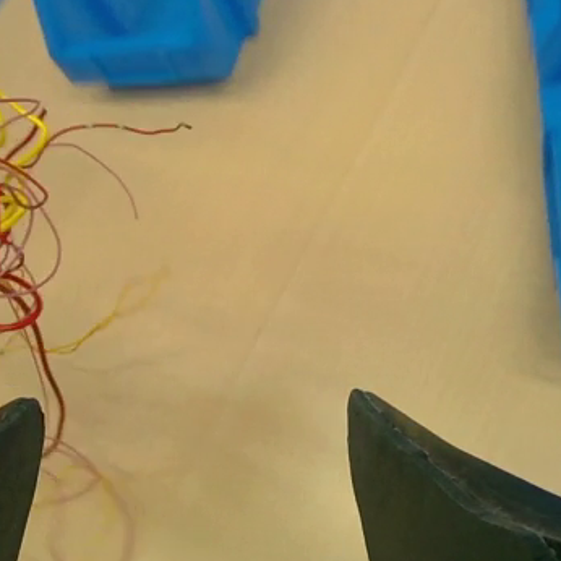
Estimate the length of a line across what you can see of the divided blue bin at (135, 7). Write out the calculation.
Actual span ≈ 16.9 cm
Opposite edges: (38, 9), (258, 9)
Apparent span = 258 - 38 = 220 px
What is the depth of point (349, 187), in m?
0.414
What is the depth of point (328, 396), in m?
0.360
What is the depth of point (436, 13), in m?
0.445
